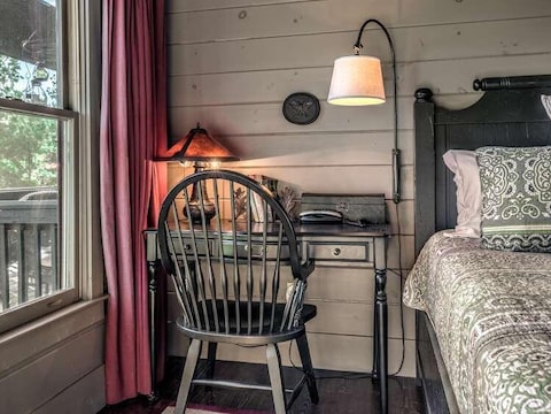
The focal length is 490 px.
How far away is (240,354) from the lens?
2706 millimetres

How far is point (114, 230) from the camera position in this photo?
215cm

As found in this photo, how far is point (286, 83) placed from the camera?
259 centimetres

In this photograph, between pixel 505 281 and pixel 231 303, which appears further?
pixel 231 303

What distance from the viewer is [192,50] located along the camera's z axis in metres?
2.71

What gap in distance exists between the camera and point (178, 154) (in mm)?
2360

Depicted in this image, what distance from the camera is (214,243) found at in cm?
213

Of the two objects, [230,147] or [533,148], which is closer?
[533,148]

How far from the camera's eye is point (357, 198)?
2462 millimetres

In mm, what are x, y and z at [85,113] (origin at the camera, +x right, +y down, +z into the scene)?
(-817, -402, 2094)

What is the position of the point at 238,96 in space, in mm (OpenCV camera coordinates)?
(-203, -601, 2655)

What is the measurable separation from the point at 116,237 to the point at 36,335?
0.55 meters

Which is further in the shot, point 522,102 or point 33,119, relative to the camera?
point 522,102

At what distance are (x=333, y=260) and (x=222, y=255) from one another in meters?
0.62

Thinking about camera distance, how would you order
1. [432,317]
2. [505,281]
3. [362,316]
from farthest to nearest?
1. [362,316]
2. [432,317]
3. [505,281]

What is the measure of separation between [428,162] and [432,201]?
0.62ft

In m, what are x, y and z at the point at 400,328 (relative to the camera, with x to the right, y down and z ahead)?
(0.64, 0.62, 2.52)

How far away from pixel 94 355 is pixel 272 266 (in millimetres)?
916

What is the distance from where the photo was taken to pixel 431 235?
7.82ft

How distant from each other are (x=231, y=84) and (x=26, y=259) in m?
1.38

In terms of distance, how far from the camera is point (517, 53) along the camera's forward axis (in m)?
2.35

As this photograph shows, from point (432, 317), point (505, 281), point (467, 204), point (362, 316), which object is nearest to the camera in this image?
point (505, 281)

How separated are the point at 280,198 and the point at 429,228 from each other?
2.49 ft
